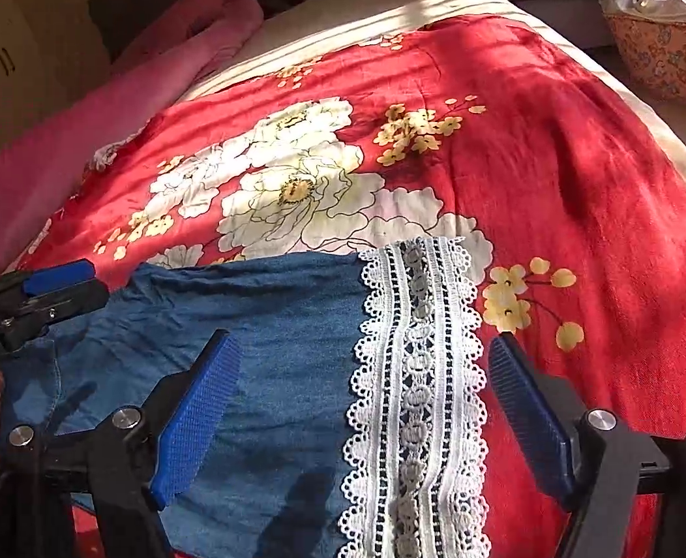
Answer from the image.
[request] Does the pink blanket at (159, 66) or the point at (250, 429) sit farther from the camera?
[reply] the pink blanket at (159, 66)
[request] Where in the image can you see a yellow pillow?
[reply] not in the image
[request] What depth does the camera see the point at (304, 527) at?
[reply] roughly 17.3 centimetres
